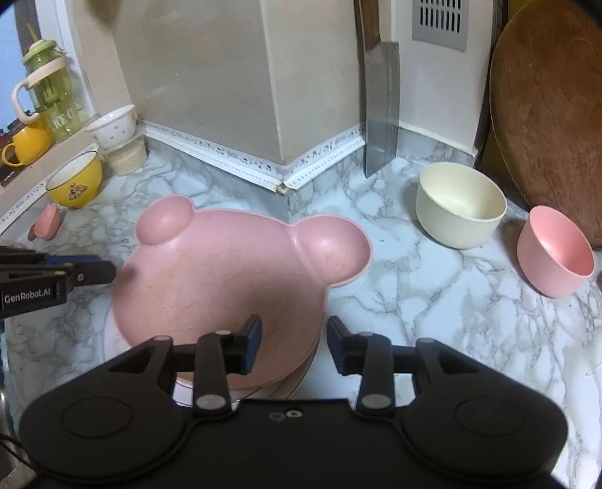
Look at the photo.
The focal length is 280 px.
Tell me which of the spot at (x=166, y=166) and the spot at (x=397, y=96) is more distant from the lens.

spot at (x=166, y=166)

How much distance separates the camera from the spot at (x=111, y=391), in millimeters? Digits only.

51

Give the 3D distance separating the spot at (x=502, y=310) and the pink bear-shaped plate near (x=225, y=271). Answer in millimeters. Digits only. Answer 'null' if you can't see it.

288

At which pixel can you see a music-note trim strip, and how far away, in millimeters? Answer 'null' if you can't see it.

(x=233, y=160), 344mm

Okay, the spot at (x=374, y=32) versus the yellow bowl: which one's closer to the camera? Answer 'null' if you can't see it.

spot at (x=374, y=32)

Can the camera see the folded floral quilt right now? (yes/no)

no

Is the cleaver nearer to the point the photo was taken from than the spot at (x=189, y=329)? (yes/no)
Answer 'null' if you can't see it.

no

